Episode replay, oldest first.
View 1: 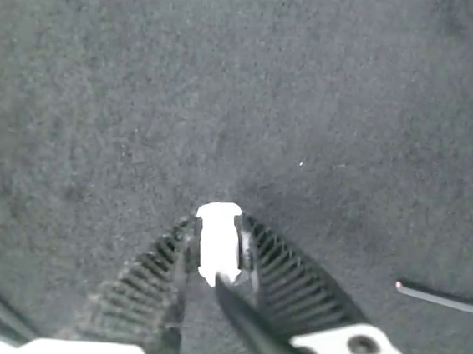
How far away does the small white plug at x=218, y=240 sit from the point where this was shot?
Around 0.118 meters
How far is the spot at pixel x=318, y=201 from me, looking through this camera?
Around 0.145 meters
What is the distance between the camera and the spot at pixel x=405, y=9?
Around 0.128 meters
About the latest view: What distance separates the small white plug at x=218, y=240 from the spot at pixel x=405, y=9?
Around 0.099 meters
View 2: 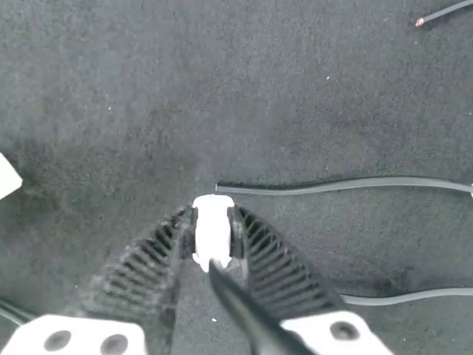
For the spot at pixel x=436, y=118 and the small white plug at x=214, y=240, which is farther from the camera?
The spot at pixel x=436, y=118
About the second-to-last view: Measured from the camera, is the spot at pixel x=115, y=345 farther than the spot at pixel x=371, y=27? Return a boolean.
False
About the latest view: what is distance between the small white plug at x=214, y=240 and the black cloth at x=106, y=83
Around 0.099 meters
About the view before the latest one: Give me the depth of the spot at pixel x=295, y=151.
Around 0.140 meters
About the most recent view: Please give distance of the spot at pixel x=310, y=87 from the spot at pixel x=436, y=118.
Around 0.068 meters
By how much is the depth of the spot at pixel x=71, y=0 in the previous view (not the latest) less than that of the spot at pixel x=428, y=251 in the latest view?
0.074 meters
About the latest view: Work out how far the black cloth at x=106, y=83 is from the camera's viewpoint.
Around 0.167 meters
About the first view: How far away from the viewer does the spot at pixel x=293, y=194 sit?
Around 0.145 meters
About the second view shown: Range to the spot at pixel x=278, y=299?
Around 0.086 meters
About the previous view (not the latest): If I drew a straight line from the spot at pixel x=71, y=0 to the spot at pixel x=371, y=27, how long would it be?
Around 0.101 meters
